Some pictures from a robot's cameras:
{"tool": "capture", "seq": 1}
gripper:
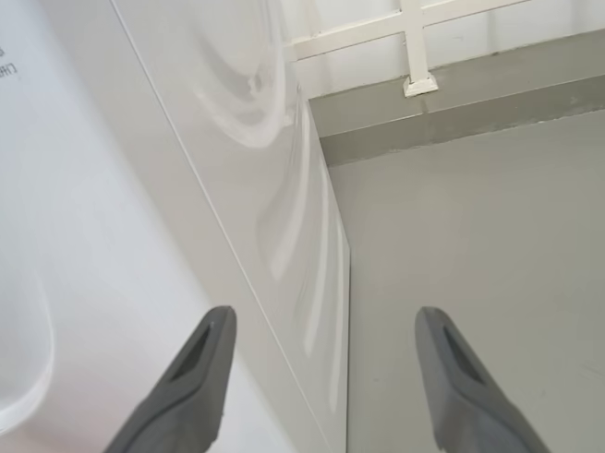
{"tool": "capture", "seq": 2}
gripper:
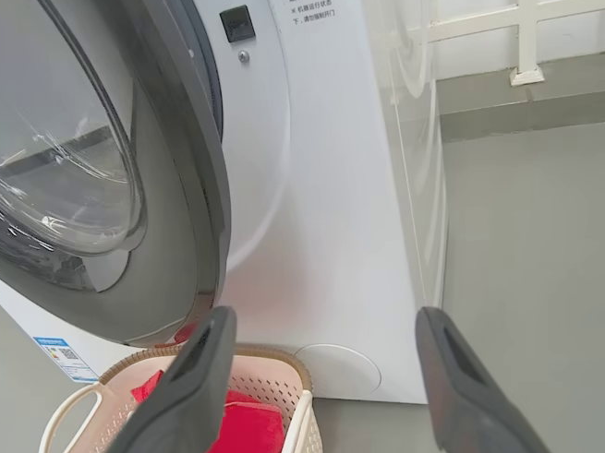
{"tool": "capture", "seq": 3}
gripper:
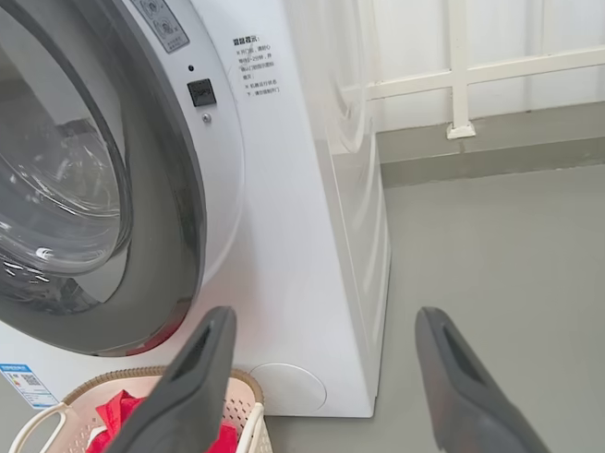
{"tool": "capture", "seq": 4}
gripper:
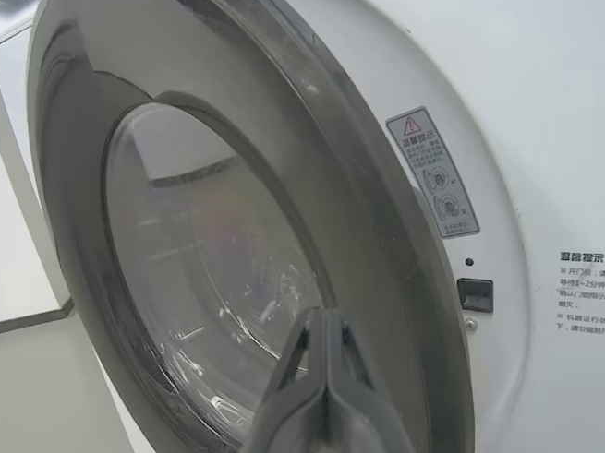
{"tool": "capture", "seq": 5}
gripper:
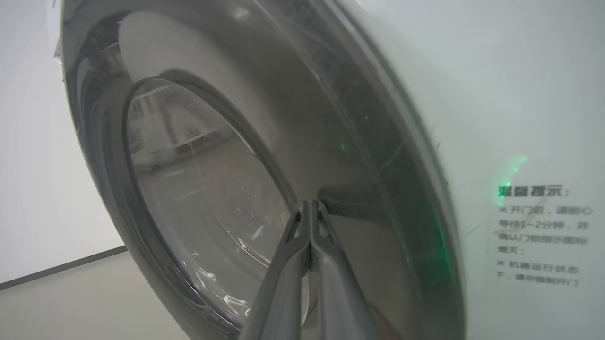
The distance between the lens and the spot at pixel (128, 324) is 89.7 centimetres.
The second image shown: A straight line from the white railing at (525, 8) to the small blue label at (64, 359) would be 123.9 centimetres long.
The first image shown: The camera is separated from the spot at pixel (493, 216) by 78.4 centimetres.
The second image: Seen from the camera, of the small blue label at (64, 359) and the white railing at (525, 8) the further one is the white railing.
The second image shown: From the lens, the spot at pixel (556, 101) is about 108.2 centimetres away.
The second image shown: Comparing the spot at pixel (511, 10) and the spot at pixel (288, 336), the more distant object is the spot at pixel (511, 10).
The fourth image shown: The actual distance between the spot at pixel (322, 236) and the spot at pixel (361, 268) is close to 2.3 centimetres.
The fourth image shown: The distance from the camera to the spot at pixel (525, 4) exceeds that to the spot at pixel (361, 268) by 4.0 centimetres.
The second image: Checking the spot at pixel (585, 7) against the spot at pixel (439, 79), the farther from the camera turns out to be the spot at pixel (439, 79).
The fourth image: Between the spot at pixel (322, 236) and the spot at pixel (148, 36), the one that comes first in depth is the spot at pixel (322, 236).
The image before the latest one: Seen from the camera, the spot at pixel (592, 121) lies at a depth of 22.5 centimetres.
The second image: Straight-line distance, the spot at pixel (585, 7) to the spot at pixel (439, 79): 37.8 centimetres.
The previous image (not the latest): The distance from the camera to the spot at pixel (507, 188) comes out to 25.6 centimetres.
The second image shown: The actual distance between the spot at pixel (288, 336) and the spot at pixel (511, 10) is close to 102.5 centimetres.
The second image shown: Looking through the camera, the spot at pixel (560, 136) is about 107.6 centimetres away.
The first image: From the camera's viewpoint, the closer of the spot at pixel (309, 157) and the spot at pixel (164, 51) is the spot at pixel (164, 51).
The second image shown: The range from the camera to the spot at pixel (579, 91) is 107.3 centimetres.
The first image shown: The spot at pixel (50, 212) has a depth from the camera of 21.4 centimetres.
